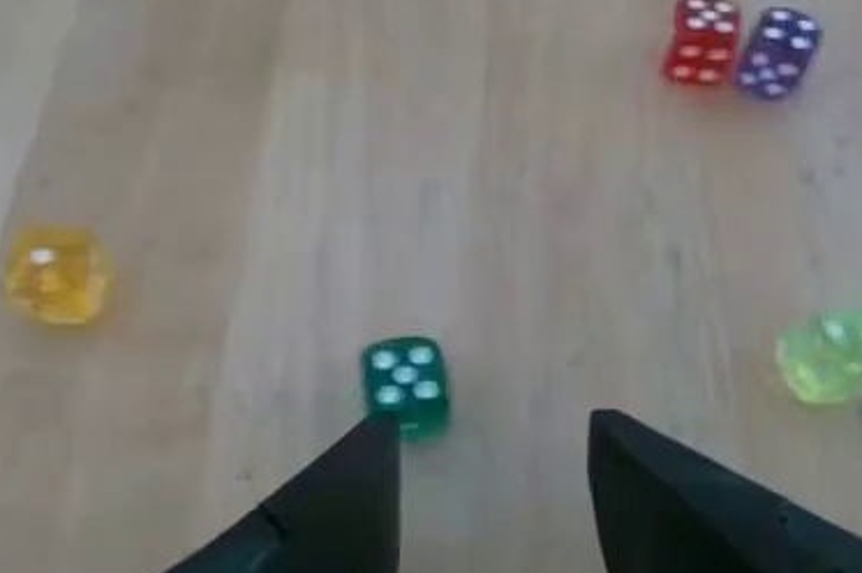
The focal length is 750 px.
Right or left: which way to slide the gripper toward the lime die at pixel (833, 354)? right
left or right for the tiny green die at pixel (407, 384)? left
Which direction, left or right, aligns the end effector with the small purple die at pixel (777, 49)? right
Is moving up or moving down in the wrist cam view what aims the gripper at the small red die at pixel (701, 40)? up
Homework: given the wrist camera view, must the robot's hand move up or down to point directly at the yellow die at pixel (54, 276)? up
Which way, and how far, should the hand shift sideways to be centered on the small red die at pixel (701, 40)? 4.7 cm right
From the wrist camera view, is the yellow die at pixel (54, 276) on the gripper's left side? yes
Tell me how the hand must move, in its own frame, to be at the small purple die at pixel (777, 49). 6.2 cm right, then 5.3 cm up, then 6.5 cm forward
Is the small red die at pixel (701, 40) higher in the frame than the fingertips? yes
